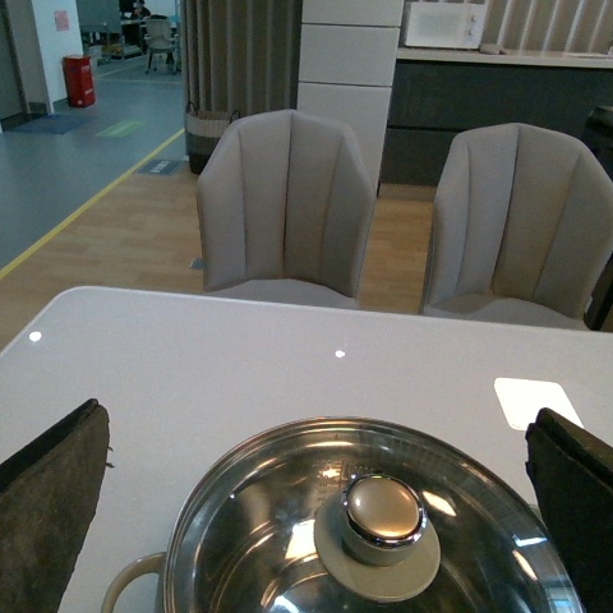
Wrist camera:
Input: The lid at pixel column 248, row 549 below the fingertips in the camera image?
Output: Yes
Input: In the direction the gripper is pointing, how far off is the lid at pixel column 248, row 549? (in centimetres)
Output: ~15 centimeters
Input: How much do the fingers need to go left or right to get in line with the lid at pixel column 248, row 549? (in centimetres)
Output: Left: 2 centimeters
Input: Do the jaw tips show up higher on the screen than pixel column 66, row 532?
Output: Yes
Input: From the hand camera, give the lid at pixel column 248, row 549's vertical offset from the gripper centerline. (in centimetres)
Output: Down: 26 centimeters
